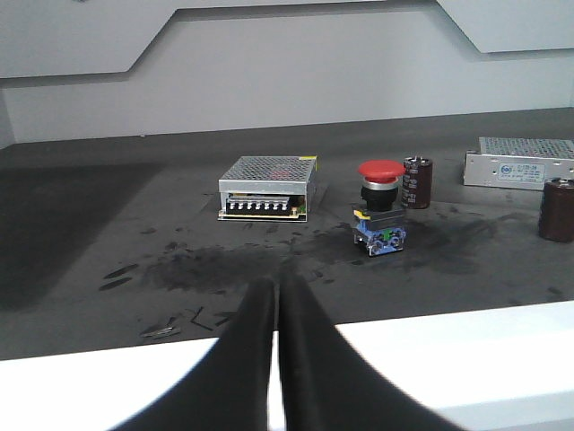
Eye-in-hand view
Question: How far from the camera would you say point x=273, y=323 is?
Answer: Depth: 96mm.

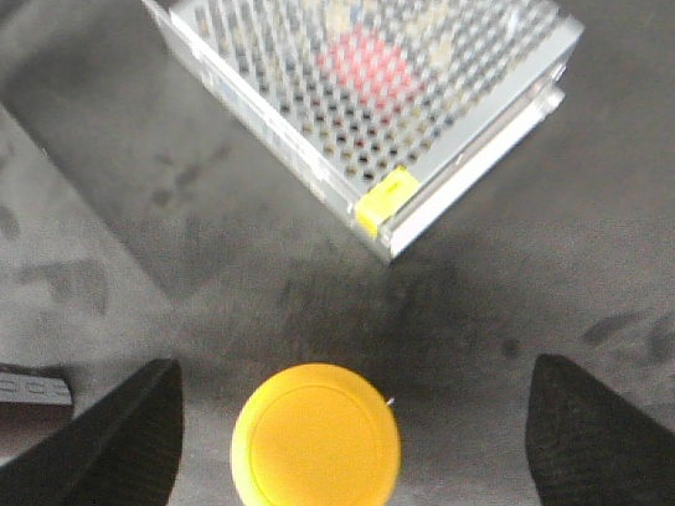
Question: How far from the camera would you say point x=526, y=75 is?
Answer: Depth: 208mm.

